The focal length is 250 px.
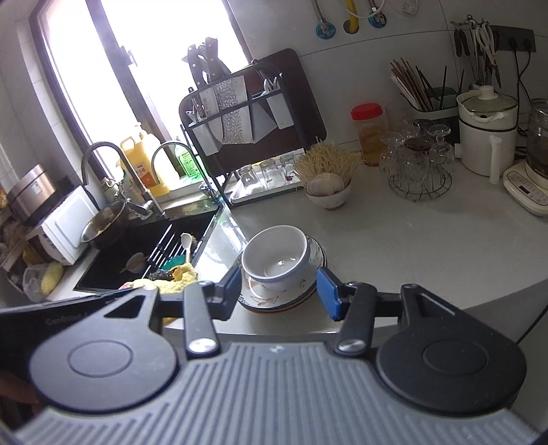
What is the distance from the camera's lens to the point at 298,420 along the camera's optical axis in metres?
0.034

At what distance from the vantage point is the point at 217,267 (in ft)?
2.000

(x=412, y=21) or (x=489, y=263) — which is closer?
(x=489, y=263)

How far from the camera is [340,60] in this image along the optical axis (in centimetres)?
64.1

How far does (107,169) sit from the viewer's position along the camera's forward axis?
1.232 metres

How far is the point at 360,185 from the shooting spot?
0.668 metres

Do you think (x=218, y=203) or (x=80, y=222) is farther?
(x=80, y=222)

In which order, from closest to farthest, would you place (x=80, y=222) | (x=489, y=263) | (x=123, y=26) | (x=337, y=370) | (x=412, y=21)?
1. (x=337, y=370)
2. (x=489, y=263)
3. (x=412, y=21)
4. (x=123, y=26)
5. (x=80, y=222)

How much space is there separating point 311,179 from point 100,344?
55.8 centimetres

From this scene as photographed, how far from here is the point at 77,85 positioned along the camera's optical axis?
938 mm

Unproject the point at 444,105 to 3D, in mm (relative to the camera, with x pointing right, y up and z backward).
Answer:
(488, 307, -582)

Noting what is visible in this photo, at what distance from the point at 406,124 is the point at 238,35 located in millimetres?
561

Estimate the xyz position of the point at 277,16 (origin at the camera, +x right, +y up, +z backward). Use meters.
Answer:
(-0.001, 0.567, -0.586)

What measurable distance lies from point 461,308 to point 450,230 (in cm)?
18.2

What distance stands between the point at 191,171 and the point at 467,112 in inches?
39.03

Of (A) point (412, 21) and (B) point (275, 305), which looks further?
(A) point (412, 21)

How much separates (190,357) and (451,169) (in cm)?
73.1

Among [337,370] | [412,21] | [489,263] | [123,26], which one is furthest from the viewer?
[123,26]

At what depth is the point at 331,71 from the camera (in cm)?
66.7

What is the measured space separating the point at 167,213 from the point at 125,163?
0.279 meters

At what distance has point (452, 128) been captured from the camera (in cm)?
58.4

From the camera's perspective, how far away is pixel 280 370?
0.047m

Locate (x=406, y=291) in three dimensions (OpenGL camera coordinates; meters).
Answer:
(0.048, -0.030, -0.082)
